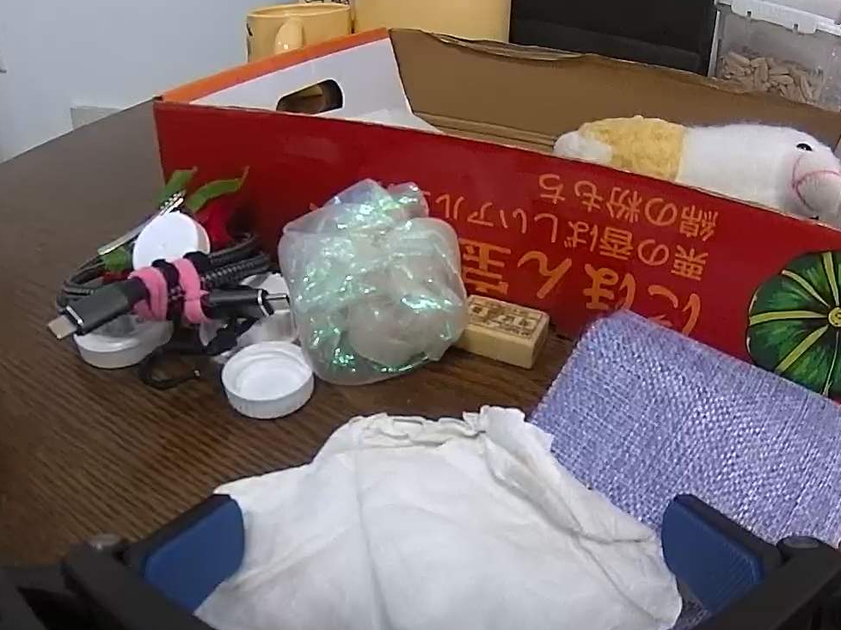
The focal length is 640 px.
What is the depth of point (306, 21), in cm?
47.1
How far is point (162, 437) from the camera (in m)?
0.189
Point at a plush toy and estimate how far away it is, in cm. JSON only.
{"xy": [713, 161], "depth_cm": 21.6}
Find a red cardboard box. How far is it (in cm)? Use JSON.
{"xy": [627, 240], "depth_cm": 20.4}
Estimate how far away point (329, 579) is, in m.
0.122
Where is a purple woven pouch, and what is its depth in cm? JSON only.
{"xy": [703, 419], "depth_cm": 16.8}
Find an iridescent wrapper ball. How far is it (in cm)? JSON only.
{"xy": [373, 282], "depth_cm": 18.6}
